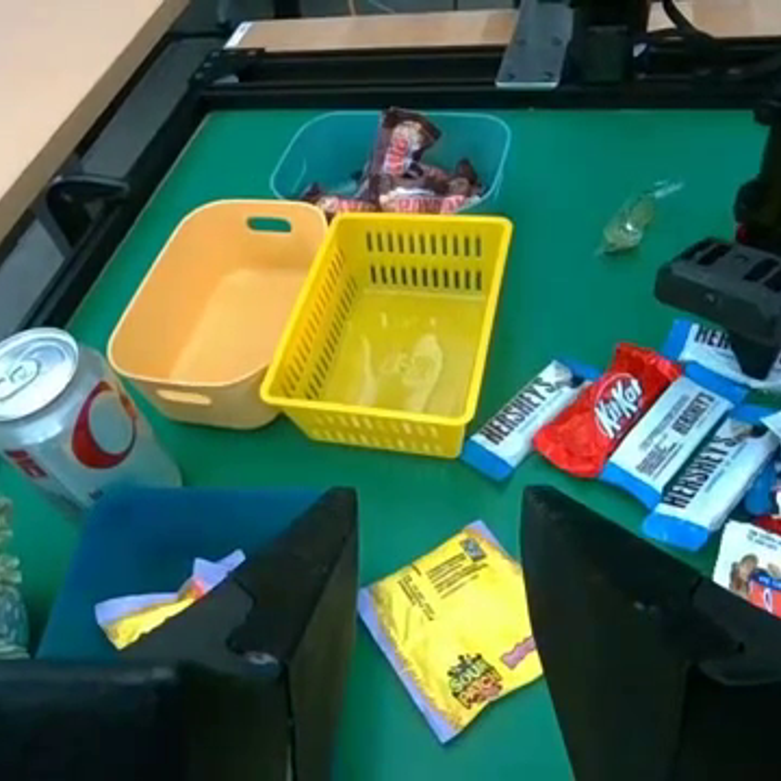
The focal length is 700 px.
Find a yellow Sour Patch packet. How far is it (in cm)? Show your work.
Position in the image: (445, 619)
Opposite edges: (419, 559), (504, 693)
Apparent size = sqrt((504 - 419)^2 + (693 - 559)^2) = 159 px
True size: about 7.1 cm
Depth = focal length * true size / apparent size = 700 * 7.1 / 159 = 31.3 cm
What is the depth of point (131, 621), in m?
0.32
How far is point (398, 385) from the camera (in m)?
0.43
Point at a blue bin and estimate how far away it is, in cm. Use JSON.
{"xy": [326, 155], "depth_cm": 52.6}
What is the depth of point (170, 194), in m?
0.60
